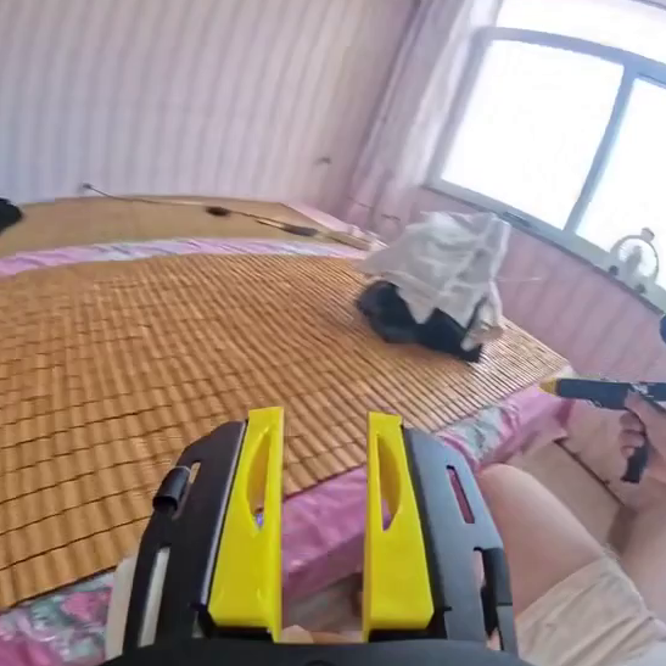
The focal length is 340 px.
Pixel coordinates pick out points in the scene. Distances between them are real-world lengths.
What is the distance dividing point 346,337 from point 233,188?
1.708m

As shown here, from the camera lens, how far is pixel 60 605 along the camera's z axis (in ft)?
0.583

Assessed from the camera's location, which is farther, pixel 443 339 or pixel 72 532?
pixel 443 339

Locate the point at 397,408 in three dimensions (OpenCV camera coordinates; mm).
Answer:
(111, 127, 570)

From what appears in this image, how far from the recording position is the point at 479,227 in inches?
32.75

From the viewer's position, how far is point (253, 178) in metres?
2.082

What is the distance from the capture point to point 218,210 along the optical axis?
1.535 metres

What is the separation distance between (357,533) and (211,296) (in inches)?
23.59

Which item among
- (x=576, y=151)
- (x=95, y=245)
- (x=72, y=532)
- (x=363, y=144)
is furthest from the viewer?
(x=363, y=144)

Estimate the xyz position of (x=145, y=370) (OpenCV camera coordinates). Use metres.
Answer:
(-0.289, 0.048, 0.482)

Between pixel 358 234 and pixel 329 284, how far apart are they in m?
0.685

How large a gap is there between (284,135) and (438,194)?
1050 mm

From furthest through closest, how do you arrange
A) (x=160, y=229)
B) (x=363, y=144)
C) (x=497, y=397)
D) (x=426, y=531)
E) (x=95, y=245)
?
(x=363, y=144) > (x=160, y=229) > (x=95, y=245) > (x=497, y=397) > (x=426, y=531)

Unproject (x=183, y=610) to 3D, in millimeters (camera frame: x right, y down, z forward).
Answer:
(-30, 52, 48)

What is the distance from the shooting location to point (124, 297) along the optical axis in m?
0.670

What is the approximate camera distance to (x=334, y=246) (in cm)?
145.6

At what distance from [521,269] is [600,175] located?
754 millimetres

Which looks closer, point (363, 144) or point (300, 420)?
point (300, 420)

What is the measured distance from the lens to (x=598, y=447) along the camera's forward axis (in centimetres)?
140.2

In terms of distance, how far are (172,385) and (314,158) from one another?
2.195 m

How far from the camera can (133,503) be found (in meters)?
0.293

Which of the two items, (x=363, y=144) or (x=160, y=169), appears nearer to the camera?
(x=160, y=169)

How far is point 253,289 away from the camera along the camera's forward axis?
85.3 centimetres
